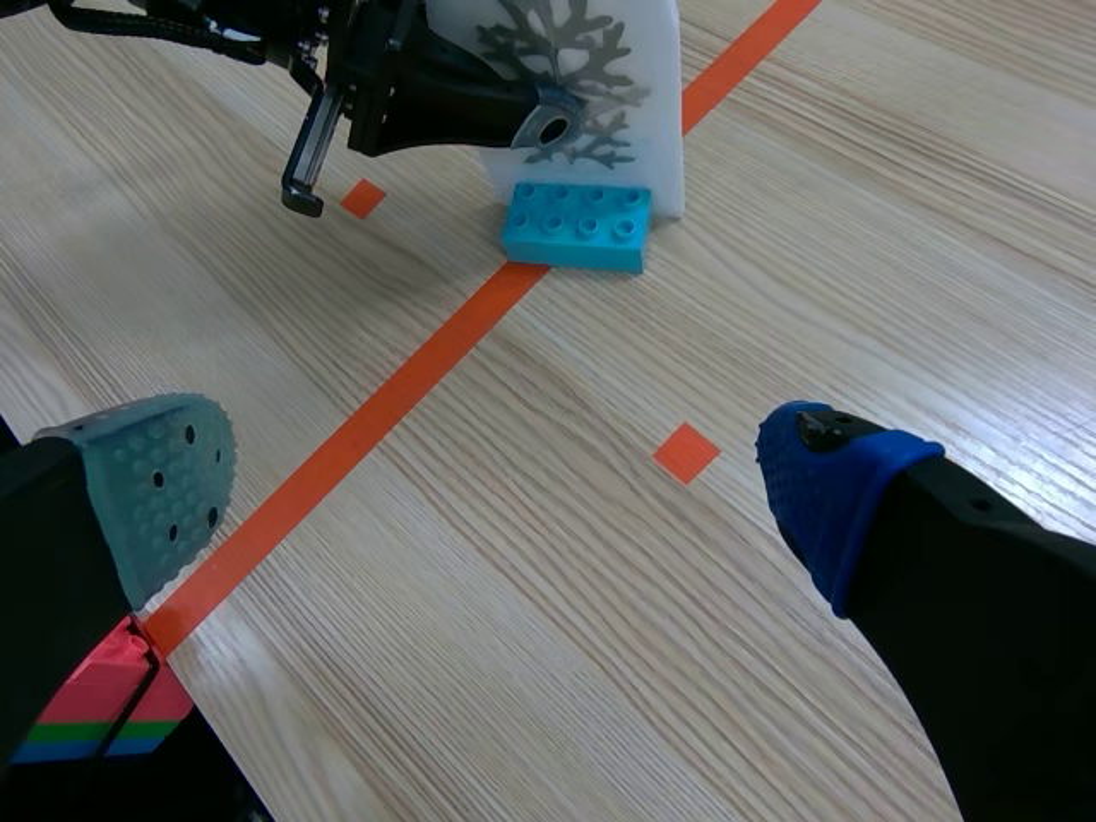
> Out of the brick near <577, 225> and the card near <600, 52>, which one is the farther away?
the brick
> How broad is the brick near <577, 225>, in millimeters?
38 millimeters
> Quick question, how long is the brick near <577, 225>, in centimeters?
6.6 centimeters
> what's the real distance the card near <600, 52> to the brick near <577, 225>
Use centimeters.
7.9 centimeters
